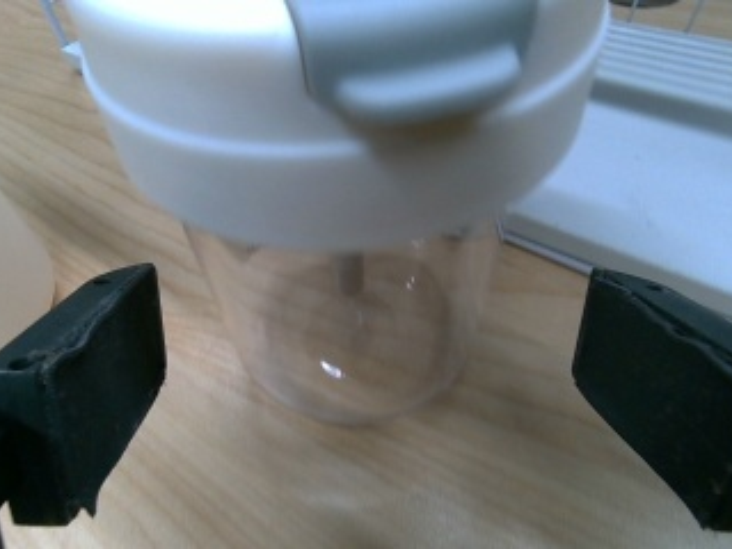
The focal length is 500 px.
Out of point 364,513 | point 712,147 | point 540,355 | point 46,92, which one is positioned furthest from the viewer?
point 46,92

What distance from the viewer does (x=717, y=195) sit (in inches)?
6.84

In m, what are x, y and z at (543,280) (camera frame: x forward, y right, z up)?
(0.173, 0.060, -0.002)

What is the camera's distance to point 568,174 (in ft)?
0.599

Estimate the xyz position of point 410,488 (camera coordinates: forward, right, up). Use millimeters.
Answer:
(131, 11, -56)

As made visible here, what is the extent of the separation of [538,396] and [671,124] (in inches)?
4.96

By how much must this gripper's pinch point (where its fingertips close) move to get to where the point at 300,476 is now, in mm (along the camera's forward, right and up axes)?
(20, -18, -48)

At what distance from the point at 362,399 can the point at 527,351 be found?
5.3cm

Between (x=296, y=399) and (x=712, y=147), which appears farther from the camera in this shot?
(x=712, y=147)

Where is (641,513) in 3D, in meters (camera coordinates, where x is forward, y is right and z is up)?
(0.127, 0.067, -0.059)

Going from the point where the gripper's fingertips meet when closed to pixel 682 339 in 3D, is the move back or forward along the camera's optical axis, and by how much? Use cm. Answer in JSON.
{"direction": "back", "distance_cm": 4.2}

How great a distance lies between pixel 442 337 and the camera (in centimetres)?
15.5

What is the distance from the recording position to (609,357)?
8.4cm

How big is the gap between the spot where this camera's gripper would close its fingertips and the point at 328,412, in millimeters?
47

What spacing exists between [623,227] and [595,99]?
0.073 meters

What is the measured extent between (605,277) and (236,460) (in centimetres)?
10.4

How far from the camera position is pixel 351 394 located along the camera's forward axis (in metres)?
0.147

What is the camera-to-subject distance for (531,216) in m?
0.170

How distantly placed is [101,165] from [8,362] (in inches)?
7.54

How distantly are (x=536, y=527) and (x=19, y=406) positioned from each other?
117 mm

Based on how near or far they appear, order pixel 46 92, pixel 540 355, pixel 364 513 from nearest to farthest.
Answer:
pixel 364 513 < pixel 540 355 < pixel 46 92

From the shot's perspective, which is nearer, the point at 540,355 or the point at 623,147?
the point at 540,355

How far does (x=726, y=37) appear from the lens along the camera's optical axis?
0.266 meters

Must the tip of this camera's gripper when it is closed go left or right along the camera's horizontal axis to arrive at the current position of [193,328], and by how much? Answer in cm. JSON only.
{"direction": "left", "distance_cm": 5.9}

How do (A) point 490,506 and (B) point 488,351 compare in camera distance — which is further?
(B) point 488,351

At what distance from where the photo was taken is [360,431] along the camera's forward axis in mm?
141

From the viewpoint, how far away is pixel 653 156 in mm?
187
